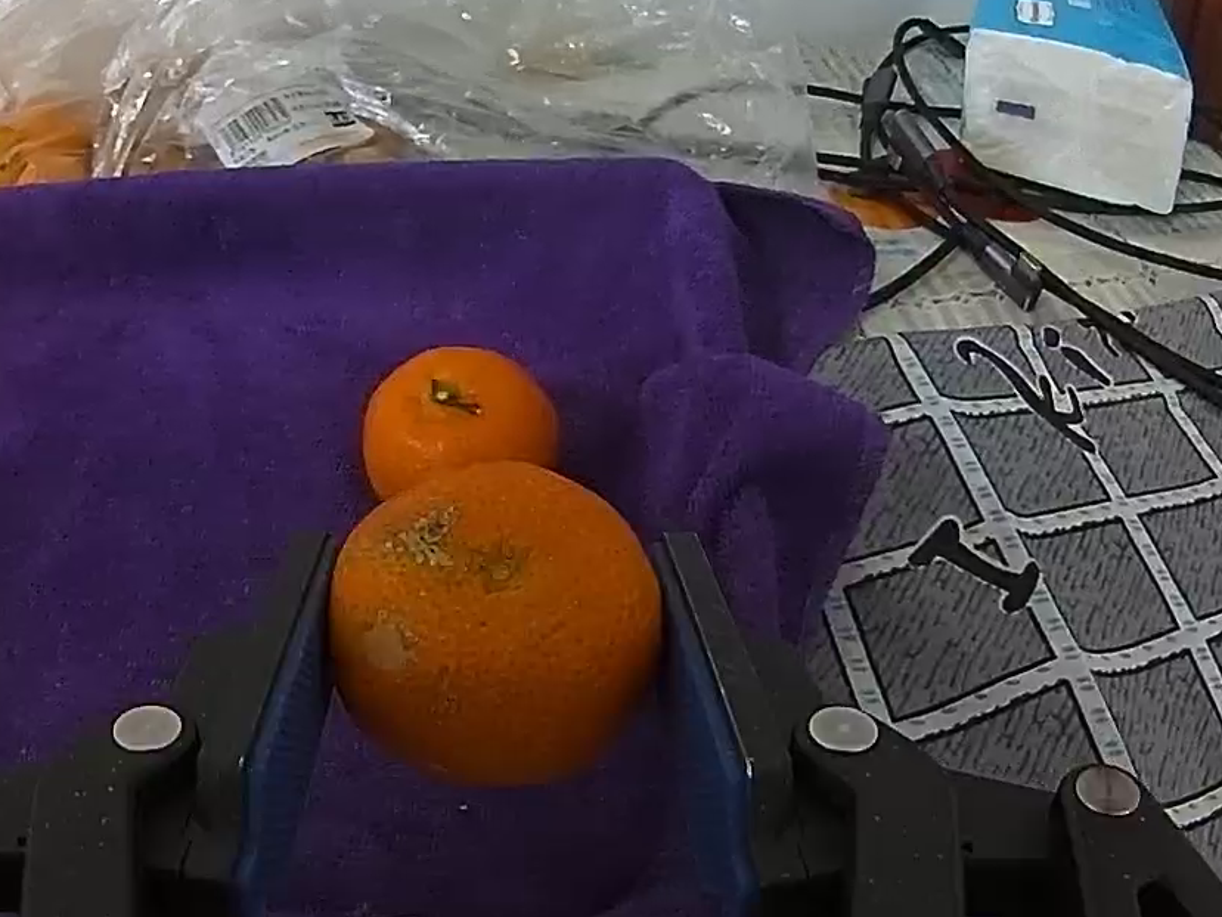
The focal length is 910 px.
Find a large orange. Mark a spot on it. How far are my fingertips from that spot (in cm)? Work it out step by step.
Where the fingertips would meet: at (503, 575), depth ~ 12.9 cm
Large orange: at (496, 595), depth ~ 9.6 cm
Ahead = object depth - fingertip depth = 9.6 - 12.9 = -3.3 cm
Right of the fingertips ~ -0.1 cm
Down from the fingertips ~ -0.7 cm
Distance = sqrt(ahead**2 + right**2 + down**2) = sqrt((-3.3)**2 + (-0.1)**2 + (-0.7)**2) = 3.4 cm
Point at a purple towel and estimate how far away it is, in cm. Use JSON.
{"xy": [78, 409], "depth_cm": 23.6}
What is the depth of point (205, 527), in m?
0.202
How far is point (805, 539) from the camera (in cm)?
15.8
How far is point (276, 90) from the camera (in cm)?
29.4
